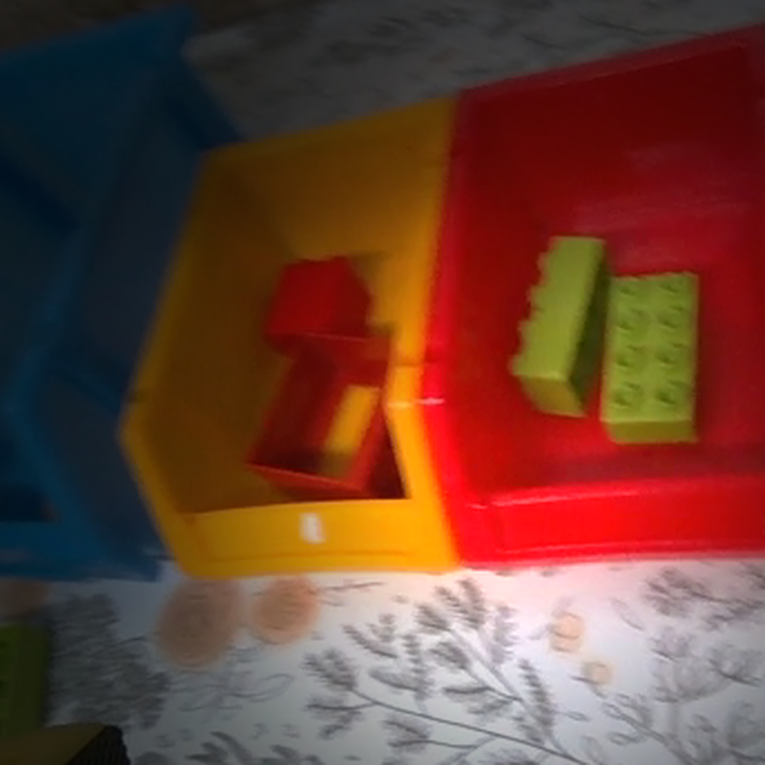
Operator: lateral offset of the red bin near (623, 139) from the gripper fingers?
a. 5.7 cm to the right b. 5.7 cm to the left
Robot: a
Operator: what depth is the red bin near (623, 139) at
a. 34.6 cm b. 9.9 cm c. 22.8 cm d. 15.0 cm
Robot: a
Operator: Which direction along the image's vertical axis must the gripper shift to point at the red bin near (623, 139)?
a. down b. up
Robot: b
